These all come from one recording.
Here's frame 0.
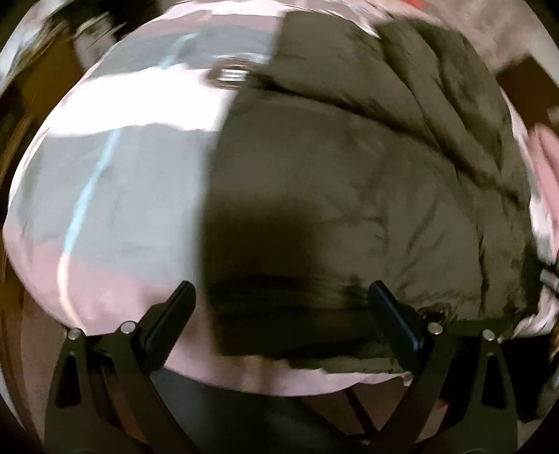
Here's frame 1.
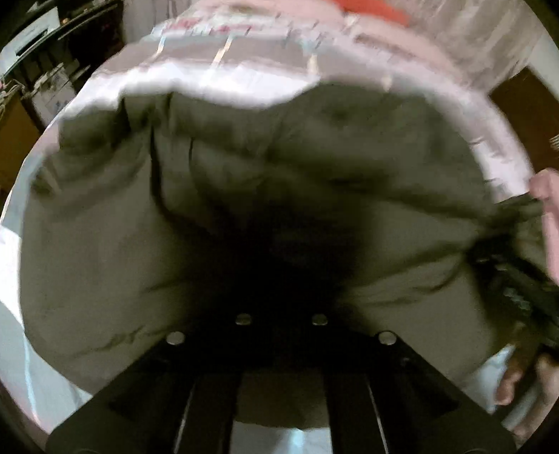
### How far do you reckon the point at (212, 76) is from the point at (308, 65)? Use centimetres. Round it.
21 centimetres.

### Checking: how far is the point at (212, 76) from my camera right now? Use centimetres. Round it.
31 centimetres.

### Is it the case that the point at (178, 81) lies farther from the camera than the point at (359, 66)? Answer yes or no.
No.

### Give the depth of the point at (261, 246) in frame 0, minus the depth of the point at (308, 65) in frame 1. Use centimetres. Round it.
-23 centimetres.

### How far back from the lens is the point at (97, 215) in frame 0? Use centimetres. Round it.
15 centimetres.

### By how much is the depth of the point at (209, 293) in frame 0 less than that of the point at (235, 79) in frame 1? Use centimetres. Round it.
18 centimetres.

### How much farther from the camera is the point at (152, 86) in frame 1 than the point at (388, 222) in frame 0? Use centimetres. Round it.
14 centimetres.

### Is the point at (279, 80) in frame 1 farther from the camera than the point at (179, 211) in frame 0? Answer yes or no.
Yes.

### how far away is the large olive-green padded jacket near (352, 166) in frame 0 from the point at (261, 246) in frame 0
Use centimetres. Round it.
10 centimetres.

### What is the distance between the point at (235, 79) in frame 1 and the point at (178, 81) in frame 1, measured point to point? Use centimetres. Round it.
11 centimetres.

